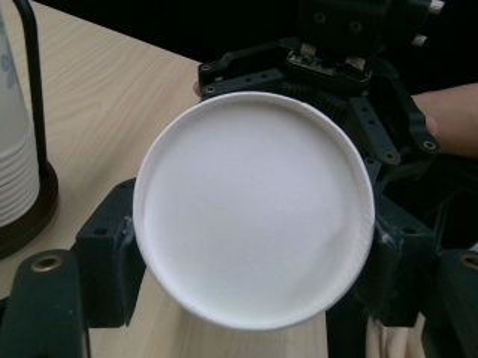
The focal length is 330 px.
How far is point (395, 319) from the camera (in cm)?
7.5
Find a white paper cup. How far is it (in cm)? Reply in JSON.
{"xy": [254, 205], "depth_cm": 8.0}
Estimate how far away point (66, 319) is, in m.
0.053
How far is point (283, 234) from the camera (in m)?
0.079
